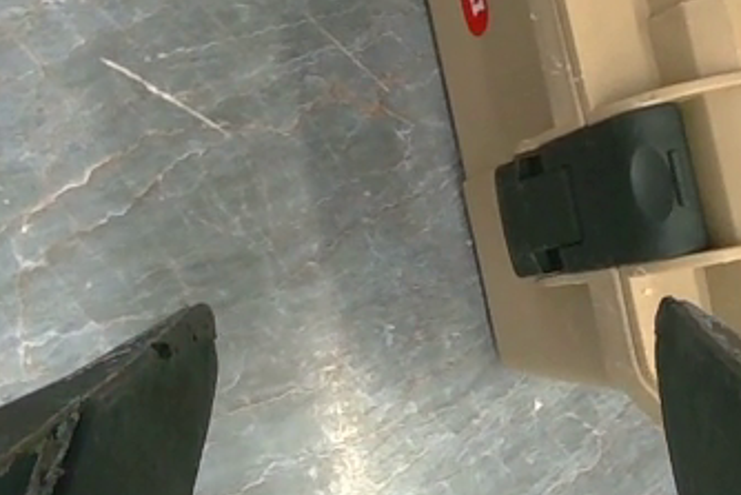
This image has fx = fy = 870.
Robot self-check: advance 7 inches in gripper direction; still short of the black latch? (Y/N)
N
In which lateral direction, left or right, does the black latch sit relative to the gripper?
right
